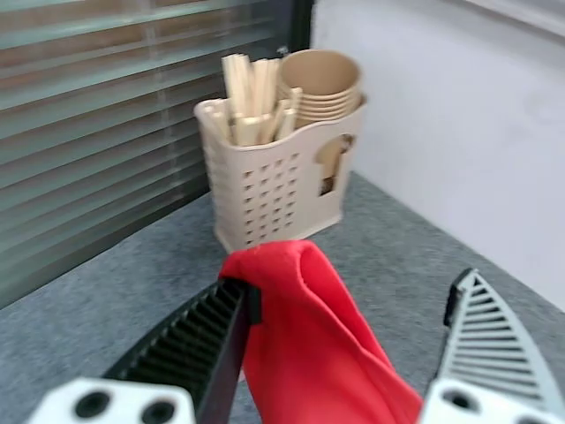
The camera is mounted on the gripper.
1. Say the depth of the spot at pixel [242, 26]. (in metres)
It's roughly 0.491 metres from the lens.
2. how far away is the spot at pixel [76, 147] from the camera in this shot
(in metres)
Estimated at 0.436 metres.
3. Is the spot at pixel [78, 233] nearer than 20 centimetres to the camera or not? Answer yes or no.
No
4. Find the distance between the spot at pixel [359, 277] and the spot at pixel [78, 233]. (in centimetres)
Best guess: 34.5 centimetres.
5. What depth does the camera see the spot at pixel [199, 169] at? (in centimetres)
It's 56.9 centimetres away.
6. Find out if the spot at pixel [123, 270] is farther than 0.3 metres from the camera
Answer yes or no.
Yes
